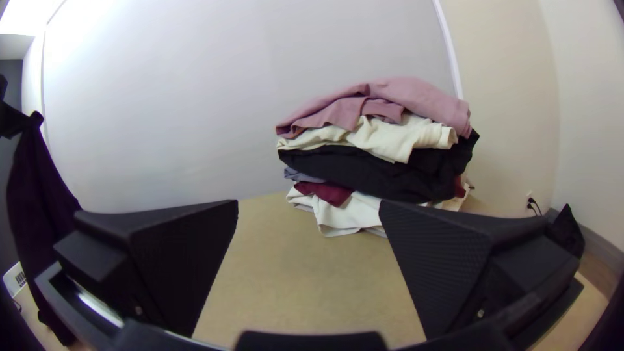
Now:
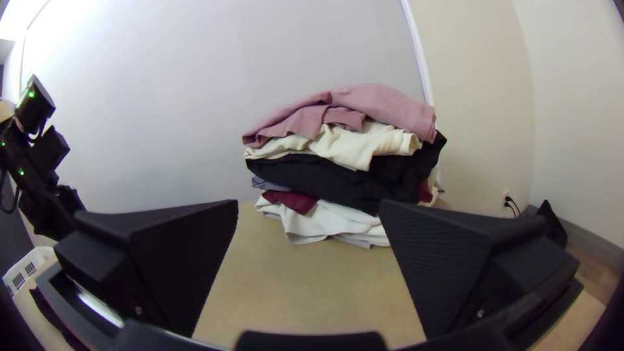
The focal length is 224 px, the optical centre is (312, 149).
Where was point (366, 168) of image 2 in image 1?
[405, 160]
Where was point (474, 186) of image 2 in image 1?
[499, 186]
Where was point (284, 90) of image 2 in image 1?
[316, 82]
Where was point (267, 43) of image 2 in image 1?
[299, 35]
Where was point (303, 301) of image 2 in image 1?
[334, 294]
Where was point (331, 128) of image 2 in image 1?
[370, 120]
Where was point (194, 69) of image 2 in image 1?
[224, 60]
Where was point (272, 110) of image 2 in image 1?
[303, 102]
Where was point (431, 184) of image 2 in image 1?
[463, 180]
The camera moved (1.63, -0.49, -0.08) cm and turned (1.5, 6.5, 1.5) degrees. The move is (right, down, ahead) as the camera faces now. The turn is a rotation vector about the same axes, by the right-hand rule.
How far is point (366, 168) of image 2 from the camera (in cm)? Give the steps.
In image 1: (405, 160)
Lens distortion: too large to triangulate
Depth by eye: about 23.3 cm
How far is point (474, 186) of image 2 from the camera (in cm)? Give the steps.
In image 1: (499, 186)
Lens distortion: too large to triangulate
Depth by eye: about 76.9 cm
